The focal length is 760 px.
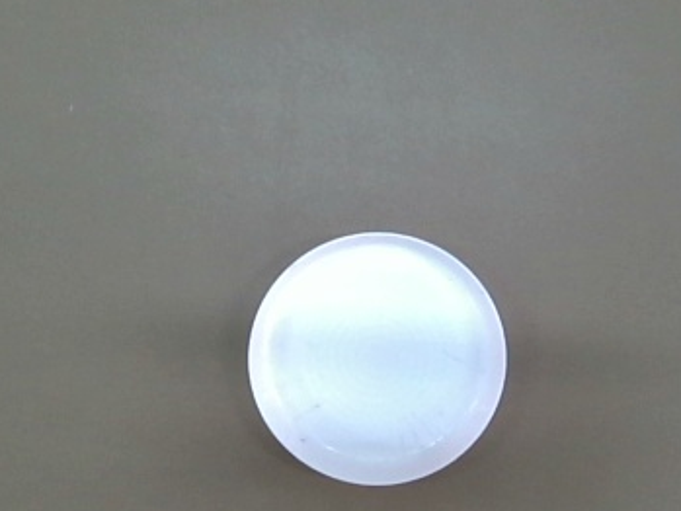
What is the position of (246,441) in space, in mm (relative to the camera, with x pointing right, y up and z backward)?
(-70, -140, -558)

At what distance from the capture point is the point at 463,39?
54.2 cm

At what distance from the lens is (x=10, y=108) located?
1.826 feet

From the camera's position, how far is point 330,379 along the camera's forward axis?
1.807ft

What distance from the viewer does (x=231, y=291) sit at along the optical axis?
1.821 feet

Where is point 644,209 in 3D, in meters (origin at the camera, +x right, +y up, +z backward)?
(0.218, 0.032, -0.541)

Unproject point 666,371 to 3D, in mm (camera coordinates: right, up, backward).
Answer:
(240, -86, -544)

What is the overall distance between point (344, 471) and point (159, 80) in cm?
31.0

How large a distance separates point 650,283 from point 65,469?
18.01 inches

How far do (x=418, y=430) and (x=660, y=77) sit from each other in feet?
1.00

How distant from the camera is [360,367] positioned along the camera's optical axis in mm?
550

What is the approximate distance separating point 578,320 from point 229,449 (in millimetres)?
276

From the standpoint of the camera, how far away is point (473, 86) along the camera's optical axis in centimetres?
54.3

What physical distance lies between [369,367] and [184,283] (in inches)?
5.86

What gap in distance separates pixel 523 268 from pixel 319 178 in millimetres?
161

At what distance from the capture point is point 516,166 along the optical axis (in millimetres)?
543

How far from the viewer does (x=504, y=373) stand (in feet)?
1.74

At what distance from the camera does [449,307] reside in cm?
54.5
